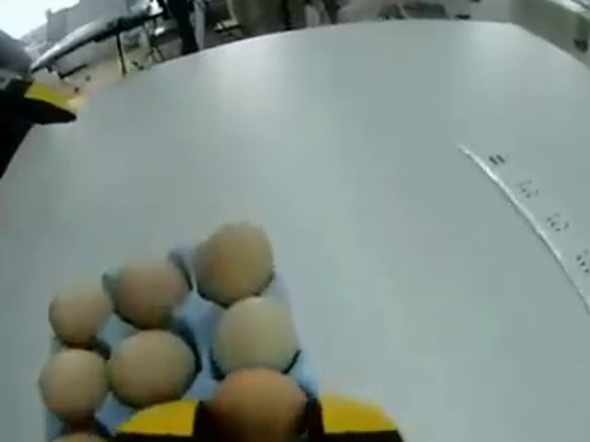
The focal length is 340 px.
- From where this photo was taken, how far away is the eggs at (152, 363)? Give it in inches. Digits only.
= 5.1
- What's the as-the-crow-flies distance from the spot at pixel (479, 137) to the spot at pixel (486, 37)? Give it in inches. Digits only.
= 17.5
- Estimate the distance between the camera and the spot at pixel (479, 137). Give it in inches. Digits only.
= 12.0
